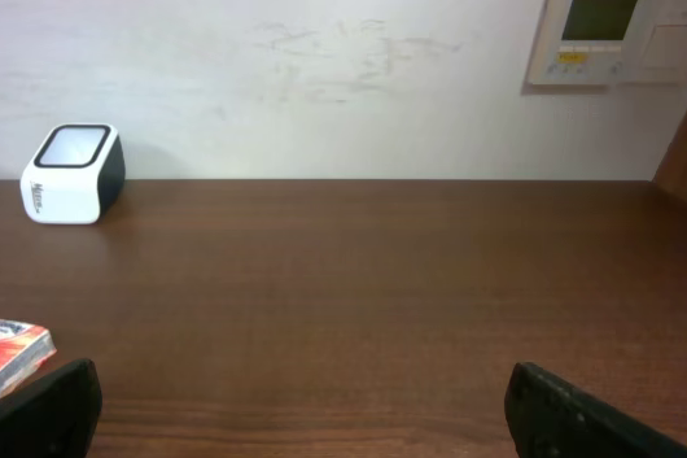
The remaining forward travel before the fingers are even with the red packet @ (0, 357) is 0.147 m.
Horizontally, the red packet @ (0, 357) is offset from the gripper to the left.
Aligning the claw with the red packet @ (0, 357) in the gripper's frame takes 0.205 m left and 0.126 m down.
